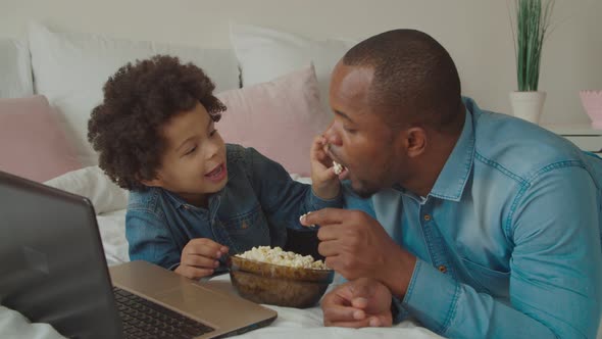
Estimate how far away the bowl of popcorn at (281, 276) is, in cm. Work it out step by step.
Endpoints: (229, 267), (332, 280)
Actual span ≈ 16.8 cm
Span in the image = sqrt((332 - 229)^2 + (280 - 267)^2) = 104 px
Focal length ≈ 660 px
Distance from the camera = focal length * actual span / span in the image = 660 * 16.8 / 104 = 106.6 cm
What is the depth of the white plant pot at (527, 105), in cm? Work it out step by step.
Endpoints: (509, 96), (546, 96)
Actual span ≈ 16.5 cm
Span in the image = 546 - 509 = 37 px
Distance from the camera = focal length * actual span / span in the image = 660 * 16.5 / 37 = 294.3 cm
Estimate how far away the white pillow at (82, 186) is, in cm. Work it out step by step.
Endpoints: (44, 182), (127, 204)
Actual span ≈ 25.0 cm
Span in the image = sqrt((127 - 44)^2 + (204 - 182)^2) = 86 px
Distance from the camera = focal length * actual span / span in the image = 660 * 25.0 / 86 = 191.9 cm
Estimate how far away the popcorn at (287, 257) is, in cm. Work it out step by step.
Endpoints: (240, 253), (328, 269)
Actual span ≈ 14.9 cm
Span in the image = sqrt((328 - 240)^2 + (269 - 253)^2) = 89 px
Distance from the camera = focal length * actual span / span in the image = 660 * 14.9 / 89 = 110.5 cm
